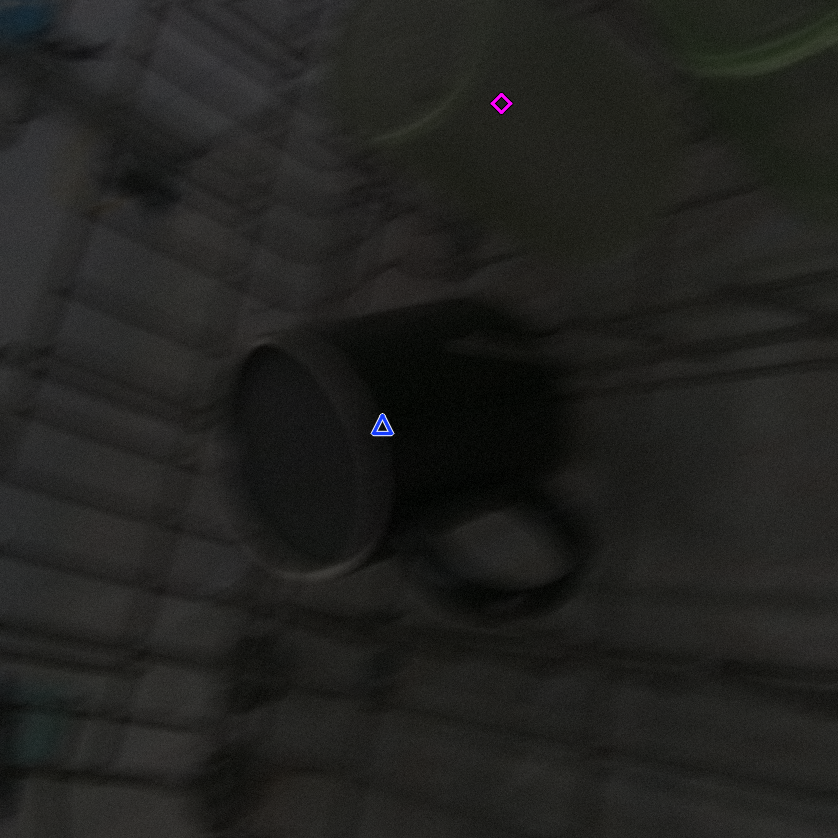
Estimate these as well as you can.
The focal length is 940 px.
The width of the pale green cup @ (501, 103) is 7.1 cm.
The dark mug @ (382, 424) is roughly 8.3 cm across.
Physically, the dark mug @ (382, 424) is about 12.0 cm in length.
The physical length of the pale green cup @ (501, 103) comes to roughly 13.2 cm.
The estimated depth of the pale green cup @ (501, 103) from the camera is 26.7 cm.
